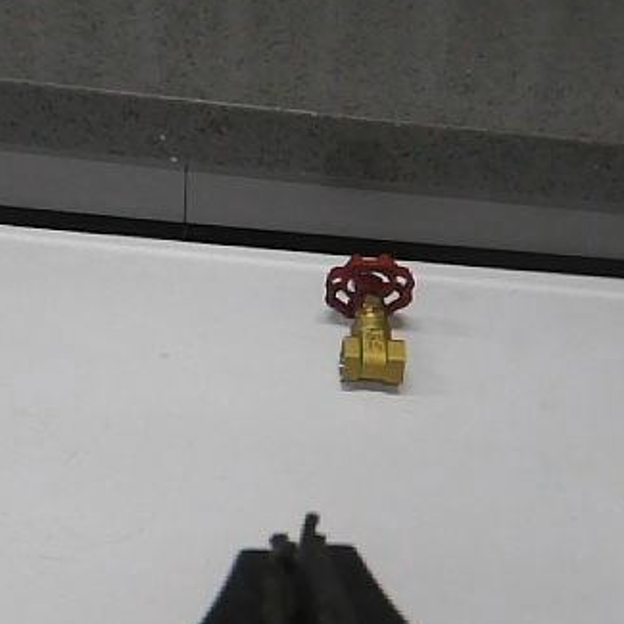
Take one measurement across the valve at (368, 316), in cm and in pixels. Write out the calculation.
Real span ~ 7.2 cm
Edge pixels: (365, 380), (371, 257)
Span in pixels = sqrt((371 - 365)**2 + (380 - 257)**2) = 123 px
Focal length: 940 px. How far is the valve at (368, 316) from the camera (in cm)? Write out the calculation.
Distance from the camera = focal length * real span / span in pixels = 940 * 7.2 / 123 = 55.0 cm
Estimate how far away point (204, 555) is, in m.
0.423
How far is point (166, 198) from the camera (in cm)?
59.4
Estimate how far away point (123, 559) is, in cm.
41.7
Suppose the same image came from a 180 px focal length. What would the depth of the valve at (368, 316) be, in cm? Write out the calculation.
Distance from the camera = focal length * real span / span in pixels = 180 * 7.2 / 123 = 10.5 cm
